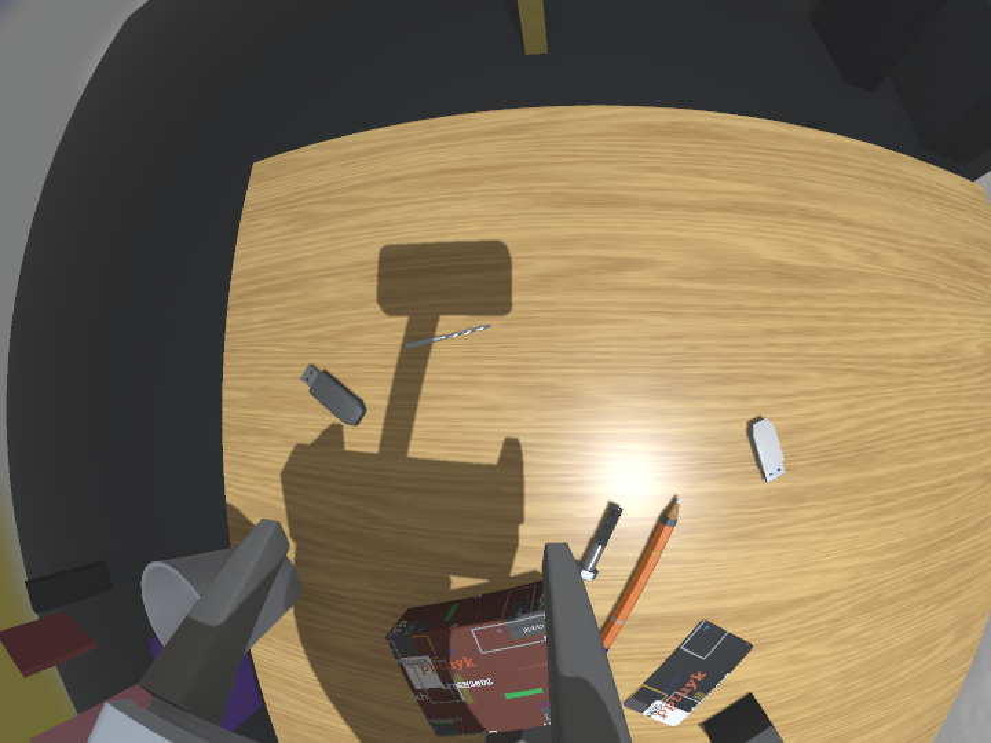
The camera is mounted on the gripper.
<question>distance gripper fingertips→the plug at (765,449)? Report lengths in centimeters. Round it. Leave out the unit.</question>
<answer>21</answer>
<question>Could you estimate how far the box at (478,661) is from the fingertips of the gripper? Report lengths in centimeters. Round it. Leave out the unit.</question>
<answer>12</answer>
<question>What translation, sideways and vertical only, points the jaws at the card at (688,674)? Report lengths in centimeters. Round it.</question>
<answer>right: 16, down: 17</answer>
